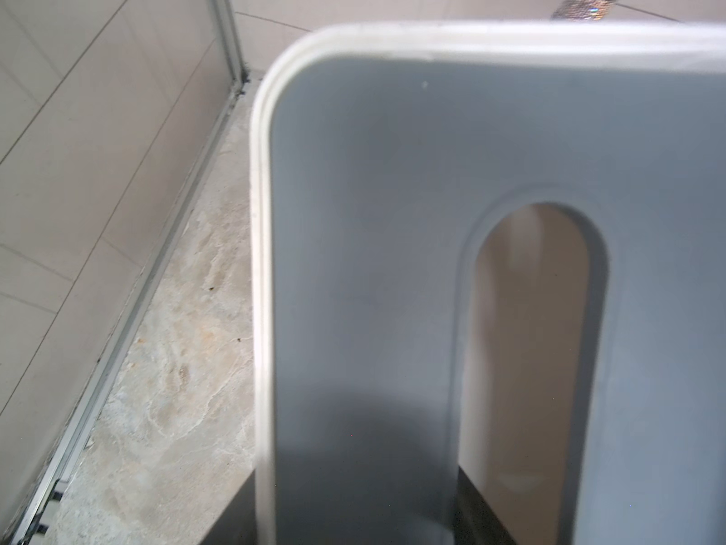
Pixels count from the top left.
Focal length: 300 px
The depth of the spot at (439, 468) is 2.5 in.
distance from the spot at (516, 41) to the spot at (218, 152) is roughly 20.6 in
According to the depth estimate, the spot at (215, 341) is 15.1 in from the camera.
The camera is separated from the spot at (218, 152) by 19.3 in.
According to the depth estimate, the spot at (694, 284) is 2.5 in from the camera.
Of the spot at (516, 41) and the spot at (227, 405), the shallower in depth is the spot at (516, 41).
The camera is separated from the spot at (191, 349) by 14.8 in.
